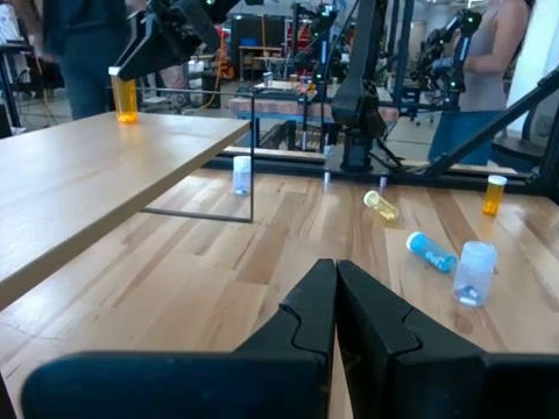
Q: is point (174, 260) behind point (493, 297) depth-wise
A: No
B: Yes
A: B
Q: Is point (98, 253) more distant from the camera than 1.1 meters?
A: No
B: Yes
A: A
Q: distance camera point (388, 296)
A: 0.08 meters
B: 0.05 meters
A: A
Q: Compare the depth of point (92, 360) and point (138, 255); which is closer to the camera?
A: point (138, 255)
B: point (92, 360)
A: B
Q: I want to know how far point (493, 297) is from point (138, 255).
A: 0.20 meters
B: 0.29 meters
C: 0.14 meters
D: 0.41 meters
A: D
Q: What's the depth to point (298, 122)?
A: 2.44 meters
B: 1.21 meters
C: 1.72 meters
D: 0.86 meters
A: C
